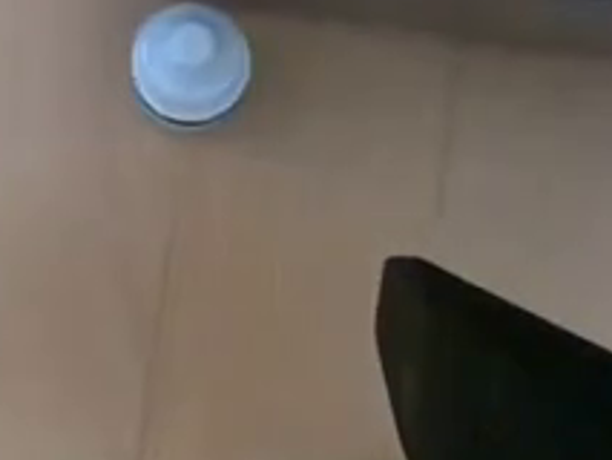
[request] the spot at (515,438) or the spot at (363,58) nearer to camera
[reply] spot at (515,438)
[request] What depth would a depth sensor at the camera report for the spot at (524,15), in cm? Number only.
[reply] 18.0
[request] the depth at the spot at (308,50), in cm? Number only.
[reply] 17.5
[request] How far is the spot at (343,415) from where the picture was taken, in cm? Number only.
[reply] 17.9
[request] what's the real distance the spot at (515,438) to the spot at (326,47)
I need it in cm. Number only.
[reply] 10.5
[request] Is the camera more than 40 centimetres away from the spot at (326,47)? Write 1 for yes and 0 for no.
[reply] 0
